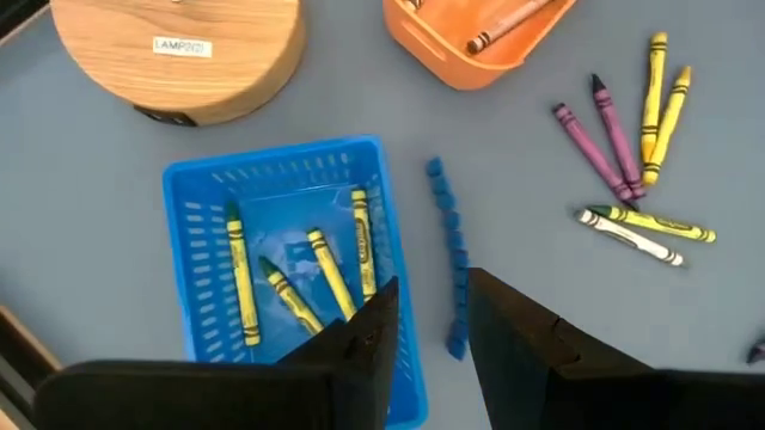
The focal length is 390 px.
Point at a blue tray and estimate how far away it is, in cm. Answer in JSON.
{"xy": [191, 239], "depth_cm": 20.2}
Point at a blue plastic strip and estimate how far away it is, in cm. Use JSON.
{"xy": [459, 255], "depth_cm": 25.0}
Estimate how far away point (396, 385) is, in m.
0.22
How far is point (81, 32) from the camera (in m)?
0.21
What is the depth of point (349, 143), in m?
0.20
